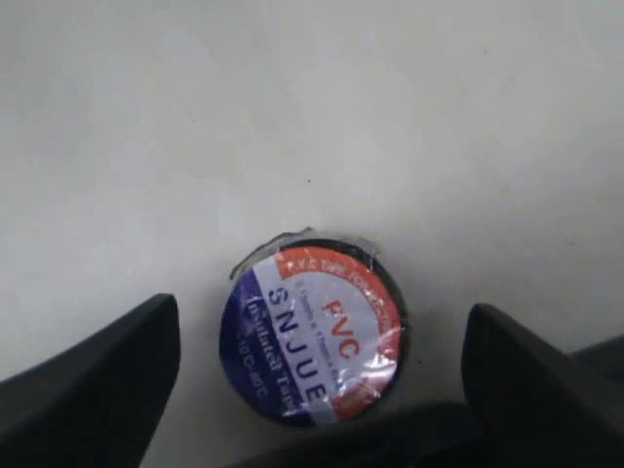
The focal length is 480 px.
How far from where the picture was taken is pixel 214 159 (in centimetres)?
16.3

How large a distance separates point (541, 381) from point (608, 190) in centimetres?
11.9

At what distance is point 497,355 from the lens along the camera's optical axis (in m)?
0.10

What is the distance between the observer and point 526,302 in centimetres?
16.5

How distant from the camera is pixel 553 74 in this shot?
17.7 cm

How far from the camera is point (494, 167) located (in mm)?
171

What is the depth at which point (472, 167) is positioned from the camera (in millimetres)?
171

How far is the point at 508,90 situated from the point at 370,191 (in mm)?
63

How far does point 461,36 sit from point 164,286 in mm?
137

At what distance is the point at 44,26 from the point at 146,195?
0.223 feet

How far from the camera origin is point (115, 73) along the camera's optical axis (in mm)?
164

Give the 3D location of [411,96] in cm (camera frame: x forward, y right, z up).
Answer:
(17.3, 3.6, 4.1)

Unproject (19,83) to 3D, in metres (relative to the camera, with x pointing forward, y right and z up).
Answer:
(0.161, -0.096, 0.042)

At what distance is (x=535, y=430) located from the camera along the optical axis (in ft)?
0.26
